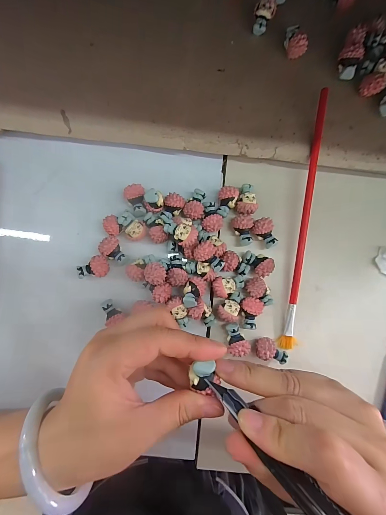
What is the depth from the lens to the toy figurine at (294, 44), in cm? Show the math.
Edges: (296, 25), (296, 59)
Actual span across the line of sight: about 3.3 cm
Span in the image = 59 - 25 = 34 px
Focal length: about 240 px
Distance = focal length * actual span / span in the image = 240 * 3.3 / 34 = 23.3 cm
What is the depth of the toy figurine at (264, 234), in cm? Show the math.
Edges: (254, 220), (276, 243)
Actual span across the line of sight: about 3.1 cm
Span in the image = sqrt((276 - 254)^2 + (243 - 220)^2) = 32 px
Distance = focal length * actual span / span in the image = 240 * 3.1 / 32 = 23.2 cm
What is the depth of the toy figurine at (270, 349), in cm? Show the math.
Edges: (254, 347), (288, 355)
Actual span across the line of sight: about 3.2 cm
Span in the image = sqrt((288 - 254)^2 + (355 - 347)^2) = 35 px
Distance = focal length * actual span / span in the image = 240 * 3.2 / 35 = 21.9 cm
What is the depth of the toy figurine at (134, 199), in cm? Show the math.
Edges: (133, 183), (135, 217)
Actual span across the line of sight: about 3.2 cm
Span in the image = sqrt((135 - 133)^2 + (217 - 183)^2) = 34 px
Distance = focal length * actual span / span in the image = 240 * 3.2 / 34 = 22.6 cm
